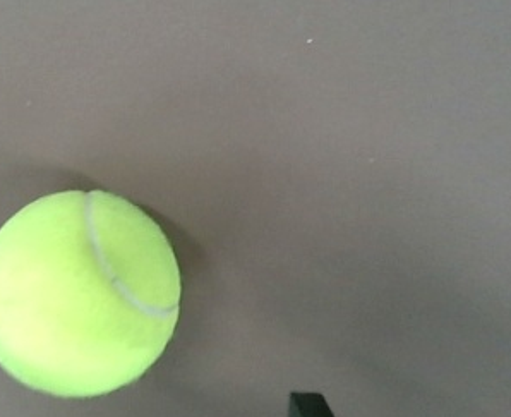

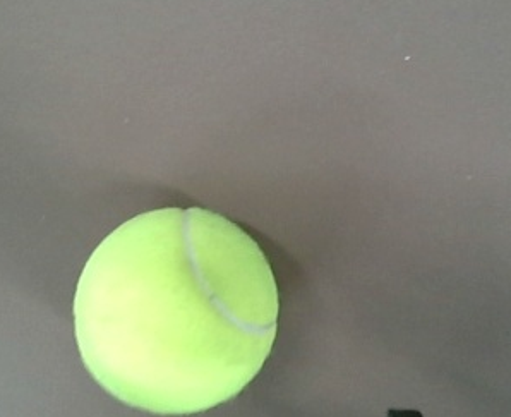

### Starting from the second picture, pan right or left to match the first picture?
right

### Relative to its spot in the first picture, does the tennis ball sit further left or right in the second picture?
right

